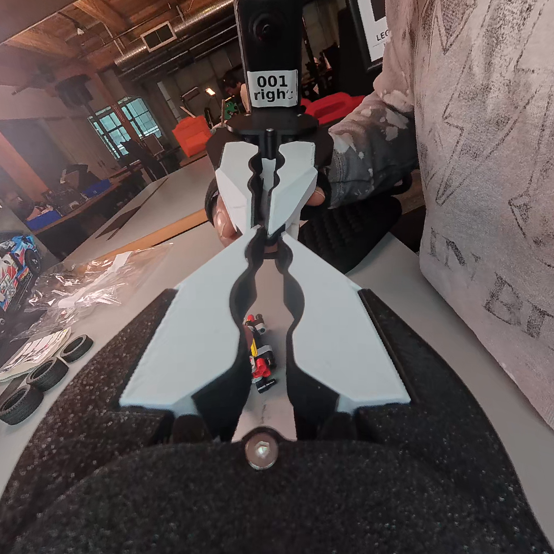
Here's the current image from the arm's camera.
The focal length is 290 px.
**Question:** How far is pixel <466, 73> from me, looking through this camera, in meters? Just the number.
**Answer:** 0.139

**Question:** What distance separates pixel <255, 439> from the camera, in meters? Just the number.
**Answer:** 0.056

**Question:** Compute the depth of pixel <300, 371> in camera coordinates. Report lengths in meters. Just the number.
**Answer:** 0.072

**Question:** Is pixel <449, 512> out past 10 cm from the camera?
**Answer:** no

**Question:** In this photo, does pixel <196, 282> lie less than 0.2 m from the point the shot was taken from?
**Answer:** yes

